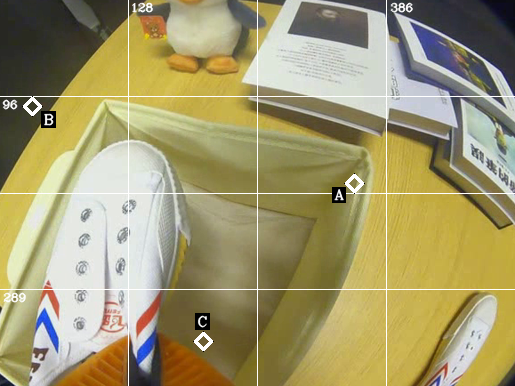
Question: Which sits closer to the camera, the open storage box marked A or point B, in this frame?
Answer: open storage box marked A

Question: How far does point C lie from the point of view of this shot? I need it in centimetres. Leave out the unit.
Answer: 28.6

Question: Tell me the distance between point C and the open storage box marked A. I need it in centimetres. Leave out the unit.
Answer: 24.8

